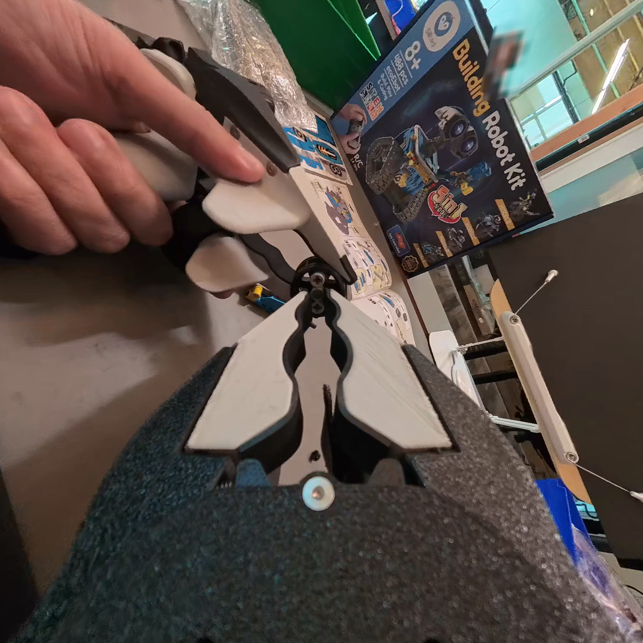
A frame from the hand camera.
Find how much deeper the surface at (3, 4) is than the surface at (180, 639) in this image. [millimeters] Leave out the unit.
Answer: 47
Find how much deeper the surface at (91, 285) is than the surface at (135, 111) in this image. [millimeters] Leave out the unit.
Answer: 39
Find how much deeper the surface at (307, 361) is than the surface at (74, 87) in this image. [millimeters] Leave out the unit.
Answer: 152
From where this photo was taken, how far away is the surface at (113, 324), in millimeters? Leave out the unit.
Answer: 152
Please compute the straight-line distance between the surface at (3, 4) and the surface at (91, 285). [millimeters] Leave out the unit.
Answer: 106
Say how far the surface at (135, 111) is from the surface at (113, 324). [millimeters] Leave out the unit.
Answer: 105
